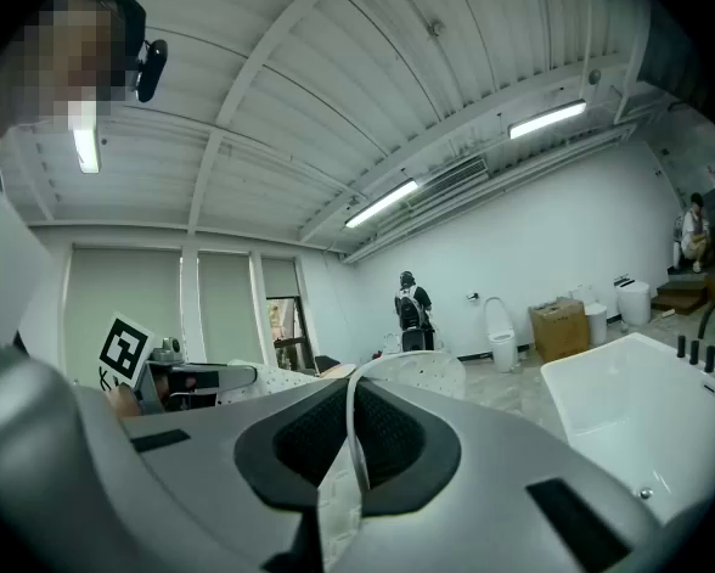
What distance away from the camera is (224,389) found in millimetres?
177

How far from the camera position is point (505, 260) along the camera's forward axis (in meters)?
2.525

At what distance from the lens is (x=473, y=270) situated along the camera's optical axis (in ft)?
9.356

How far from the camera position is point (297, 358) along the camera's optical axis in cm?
300.3

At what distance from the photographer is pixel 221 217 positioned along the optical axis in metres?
2.196

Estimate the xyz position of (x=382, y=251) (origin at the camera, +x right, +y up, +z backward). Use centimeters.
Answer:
(55.0, 77.7, -399.0)

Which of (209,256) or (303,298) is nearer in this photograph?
(209,256)

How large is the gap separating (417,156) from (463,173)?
941mm

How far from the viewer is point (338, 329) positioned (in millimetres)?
3559

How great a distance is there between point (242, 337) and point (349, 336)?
6.675 feet

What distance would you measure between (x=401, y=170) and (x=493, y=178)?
1561 mm

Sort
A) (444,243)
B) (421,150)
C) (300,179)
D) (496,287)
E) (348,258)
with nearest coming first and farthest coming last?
(421,150), (300,179), (496,287), (444,243), (348,258)

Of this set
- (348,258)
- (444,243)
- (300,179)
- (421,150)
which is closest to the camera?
(421,150)

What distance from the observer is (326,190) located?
237.8 centimetres

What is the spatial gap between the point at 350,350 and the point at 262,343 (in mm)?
1766

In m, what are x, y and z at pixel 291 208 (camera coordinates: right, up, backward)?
(-0.991, 1.174, -2.547)

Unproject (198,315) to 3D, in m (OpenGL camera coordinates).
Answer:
(-2.068, -0.386, -1.928)

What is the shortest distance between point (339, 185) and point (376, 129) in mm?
744

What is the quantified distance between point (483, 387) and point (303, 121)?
3.445m

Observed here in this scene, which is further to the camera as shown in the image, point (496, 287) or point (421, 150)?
point (496, 287)

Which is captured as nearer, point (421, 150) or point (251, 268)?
point (421, 150)

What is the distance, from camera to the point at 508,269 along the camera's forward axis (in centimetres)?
249.3

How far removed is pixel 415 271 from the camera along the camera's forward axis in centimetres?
353.1
